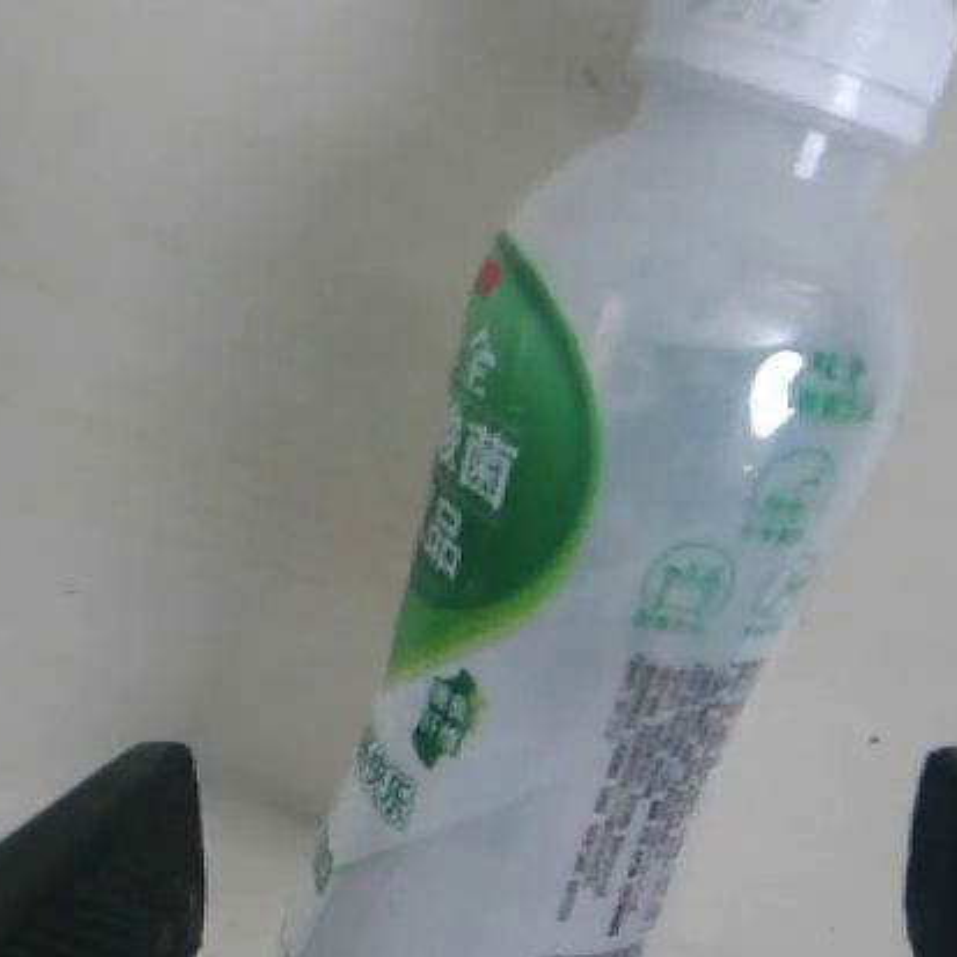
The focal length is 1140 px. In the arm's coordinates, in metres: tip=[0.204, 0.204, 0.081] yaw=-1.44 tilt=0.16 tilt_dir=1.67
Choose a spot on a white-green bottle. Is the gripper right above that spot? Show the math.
White-green bottle: pixel (675, 580)
Going straight down, the gripper lands at: (601, 679)
Offset right in the picture ≈ 0.009 m
Offset up in the picture ≈ 0.014 m
Picture right, in the arm's axes = (cos(yaw), sin(yaw)) = (cos(-1.44), sin(-1.44)) = (0.130, -0.991)
Picture up, in the arm's axes = (-sin(yaw), cos(yaw)) = (0.991, 0.130)
Move = offset right · picture right + offset up · picture up = 0.009 · (0.130, -0.991) + 0.014 · (0.991, 0.130) = (0.015, -0.007) m
Target = tip + move = (0.204, 0.204) + (0.015, -0.007) = (0.219, 0.197) m
Distance to move = √(0.015² + (-0.007)²) = 0.017 m
Lined up (within 0.02 m)? 0.017 < 0.02, so yes
